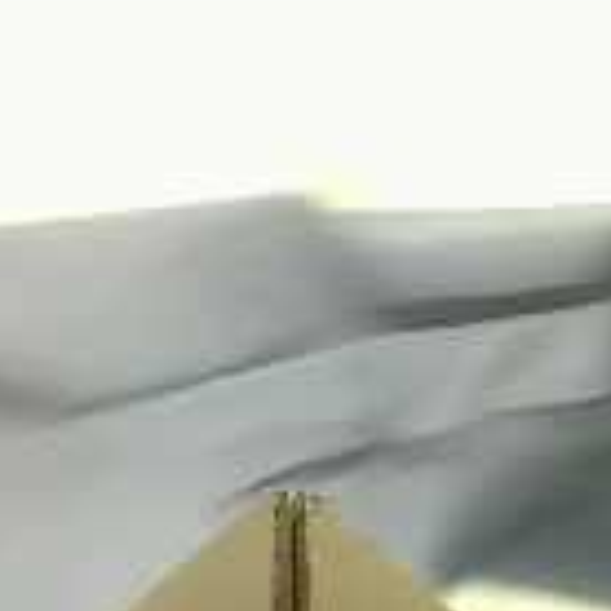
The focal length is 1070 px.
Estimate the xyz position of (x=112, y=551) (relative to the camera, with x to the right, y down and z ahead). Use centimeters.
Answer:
(-6.1, 7.8, 33.6)

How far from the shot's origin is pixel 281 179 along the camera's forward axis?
13.69 inches

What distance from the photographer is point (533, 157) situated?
0.411 meters

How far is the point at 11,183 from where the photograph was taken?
0.303 metres

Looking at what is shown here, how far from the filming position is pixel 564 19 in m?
0.412

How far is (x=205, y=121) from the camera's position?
330 mm

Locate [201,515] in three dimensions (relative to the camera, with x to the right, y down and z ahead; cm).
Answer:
(-3.4, 7.0, 34.9)

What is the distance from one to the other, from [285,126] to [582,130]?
0.461ft

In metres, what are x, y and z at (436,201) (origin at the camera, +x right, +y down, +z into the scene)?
(0.047, -0.037, 0.387)

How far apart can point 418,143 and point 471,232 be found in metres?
0.039

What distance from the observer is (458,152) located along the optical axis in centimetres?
38.9

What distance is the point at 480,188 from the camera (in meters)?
0.397

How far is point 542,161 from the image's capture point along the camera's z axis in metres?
0.414

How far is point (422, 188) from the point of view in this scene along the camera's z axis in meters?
0.382
